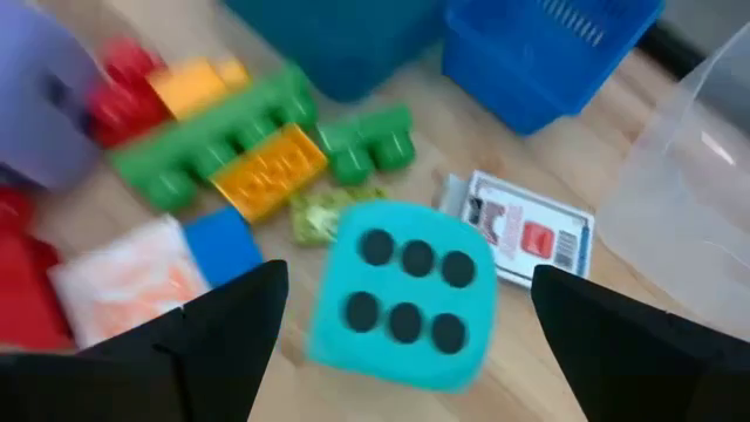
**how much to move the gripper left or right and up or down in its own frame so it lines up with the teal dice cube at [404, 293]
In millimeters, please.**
right by 2 millimeters; down by 35 millimeters

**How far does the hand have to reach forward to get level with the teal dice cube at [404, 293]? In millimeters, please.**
approx. 47 millimeters

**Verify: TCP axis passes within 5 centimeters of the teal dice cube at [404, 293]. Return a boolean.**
true

